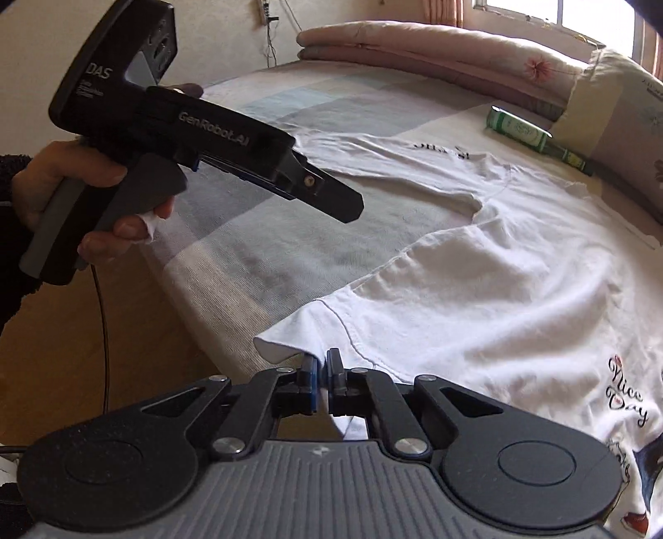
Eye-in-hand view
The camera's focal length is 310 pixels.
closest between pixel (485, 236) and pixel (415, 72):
pixel (485, 236)
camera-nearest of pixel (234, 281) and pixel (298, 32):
pixel (234, 281)
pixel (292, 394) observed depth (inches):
3.7
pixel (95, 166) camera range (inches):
5.2
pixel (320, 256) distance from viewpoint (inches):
11.8
